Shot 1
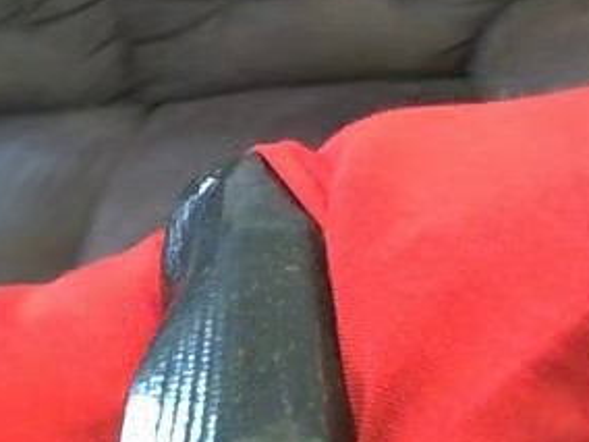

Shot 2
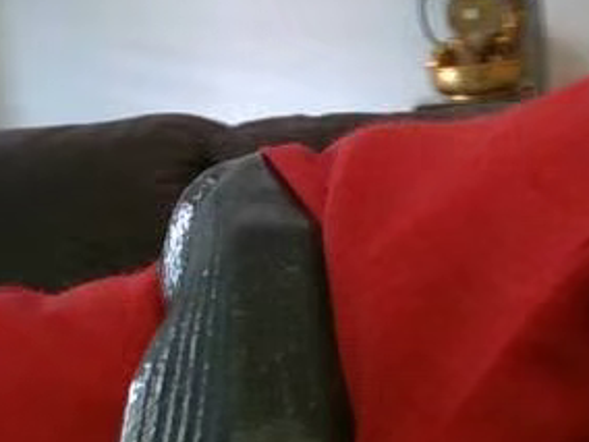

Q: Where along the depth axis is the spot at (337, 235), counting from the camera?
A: About 2.6 in.
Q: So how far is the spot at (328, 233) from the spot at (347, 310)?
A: Somewhere around 0.3 in.
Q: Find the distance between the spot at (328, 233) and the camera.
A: The camera is 2.7 in from the spot at (328, 233).
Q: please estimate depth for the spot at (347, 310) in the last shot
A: That's 2.4 in.
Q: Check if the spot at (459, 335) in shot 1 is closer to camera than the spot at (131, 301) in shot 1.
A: Yes.
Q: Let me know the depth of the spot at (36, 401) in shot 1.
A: I'd estimate 3.4 in.
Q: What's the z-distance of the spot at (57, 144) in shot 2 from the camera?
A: The depth is 31.8 in.
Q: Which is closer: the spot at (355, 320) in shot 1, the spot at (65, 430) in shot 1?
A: The spot at (355, 320) in shot 1 is in front.
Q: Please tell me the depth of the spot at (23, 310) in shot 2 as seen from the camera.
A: Depth: 3.6 in.
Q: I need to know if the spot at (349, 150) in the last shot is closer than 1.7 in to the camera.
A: No.
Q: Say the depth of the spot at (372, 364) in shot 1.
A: I'd estimate 2.4 in.
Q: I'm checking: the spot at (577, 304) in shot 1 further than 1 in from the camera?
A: Yes.
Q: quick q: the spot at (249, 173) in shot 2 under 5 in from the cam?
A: Yes.
